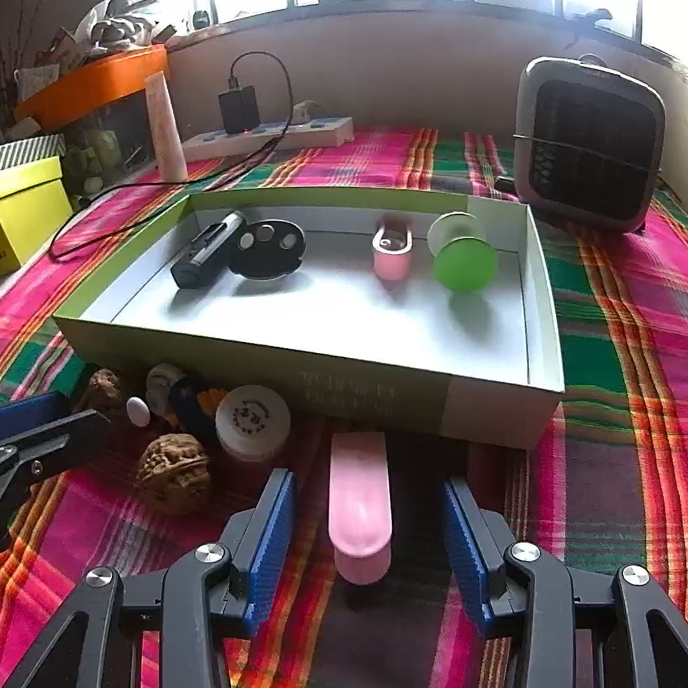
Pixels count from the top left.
- Should a rope on the green spool be pulled rightwards to centre it in the frame?
a) yes
b) no
- b
- Picture this frame reflected across its horizontal center line. On which side of the green spool, left or right, does the grey heater land?
a) left
b) right
- b
- In the picture, if the black oval disc slid a little to the right, would the sideways gap between the black oval disc and the grey heater widen?
a) yes
b) no
- b
- To have a horizontal scan of the image reach the pink clip before the black oval disc, should it begin at the left or right edge?
a) left
b) right
- b
